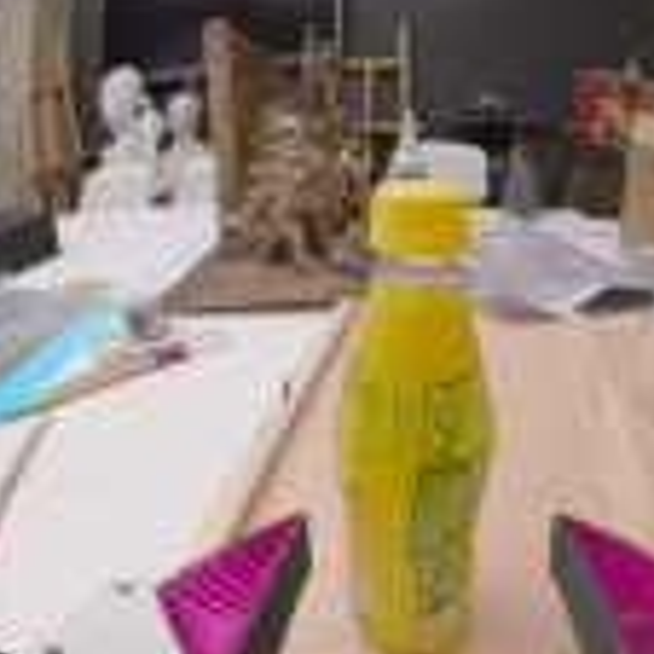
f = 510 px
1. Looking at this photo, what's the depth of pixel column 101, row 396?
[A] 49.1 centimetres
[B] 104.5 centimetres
A
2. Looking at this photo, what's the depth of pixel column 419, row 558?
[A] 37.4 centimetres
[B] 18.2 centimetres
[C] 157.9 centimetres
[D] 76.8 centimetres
B
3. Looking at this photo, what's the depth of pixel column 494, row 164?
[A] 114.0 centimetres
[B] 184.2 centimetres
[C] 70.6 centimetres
B
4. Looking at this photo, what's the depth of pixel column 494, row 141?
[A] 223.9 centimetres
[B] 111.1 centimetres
A
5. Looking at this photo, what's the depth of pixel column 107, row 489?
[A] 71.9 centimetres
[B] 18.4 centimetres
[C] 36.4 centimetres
C
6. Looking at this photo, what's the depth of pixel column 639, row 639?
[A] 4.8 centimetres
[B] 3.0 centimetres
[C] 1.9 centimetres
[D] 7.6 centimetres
D
